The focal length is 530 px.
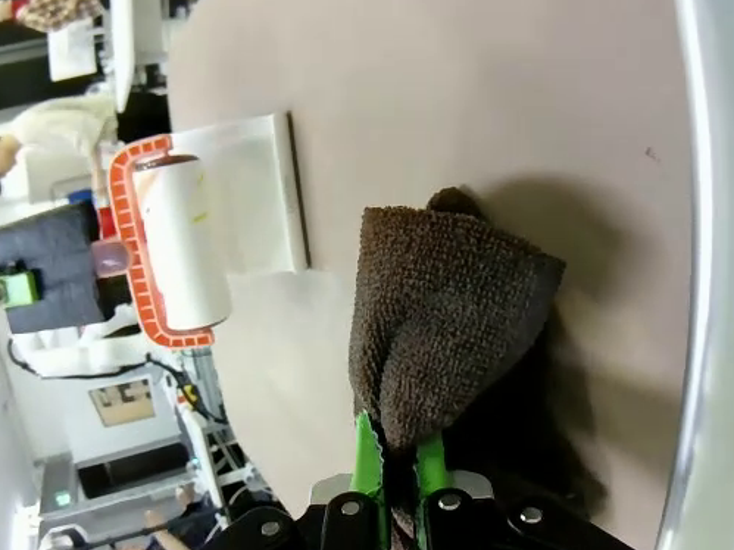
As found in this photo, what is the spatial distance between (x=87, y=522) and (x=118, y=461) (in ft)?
2.919

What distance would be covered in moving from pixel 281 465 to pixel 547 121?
0.505m

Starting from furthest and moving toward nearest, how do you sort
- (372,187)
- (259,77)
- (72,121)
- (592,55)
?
(72,121) → (259,77) → (372,187) → (592,55)

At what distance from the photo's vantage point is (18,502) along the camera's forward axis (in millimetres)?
3894

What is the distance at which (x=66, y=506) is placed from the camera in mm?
4542

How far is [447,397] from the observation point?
0.401 ft

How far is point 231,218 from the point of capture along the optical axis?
0.359 m

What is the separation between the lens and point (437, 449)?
11.9cm

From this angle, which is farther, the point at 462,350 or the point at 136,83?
the point at 136,83

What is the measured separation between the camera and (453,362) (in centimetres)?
12.2

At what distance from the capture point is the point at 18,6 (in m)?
3.064

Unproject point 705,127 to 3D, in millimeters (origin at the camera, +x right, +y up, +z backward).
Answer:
(67, 30, -89)

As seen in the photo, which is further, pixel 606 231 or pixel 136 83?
pixel 136 83

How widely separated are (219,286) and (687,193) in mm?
281

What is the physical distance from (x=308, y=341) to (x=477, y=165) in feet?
0.782

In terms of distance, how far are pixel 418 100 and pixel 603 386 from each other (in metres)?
0.137

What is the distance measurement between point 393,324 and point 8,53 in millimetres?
6327

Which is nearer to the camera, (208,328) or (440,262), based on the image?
(440,262)

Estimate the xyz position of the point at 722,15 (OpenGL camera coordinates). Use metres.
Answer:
(0.072, 0.053, -0.083)

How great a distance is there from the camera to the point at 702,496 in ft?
0.347

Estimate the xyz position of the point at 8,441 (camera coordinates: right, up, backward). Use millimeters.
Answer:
(-3509, -1601, -4225)

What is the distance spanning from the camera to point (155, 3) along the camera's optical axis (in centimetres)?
138.6

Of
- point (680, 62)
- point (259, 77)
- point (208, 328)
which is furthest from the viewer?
point (259, 77)
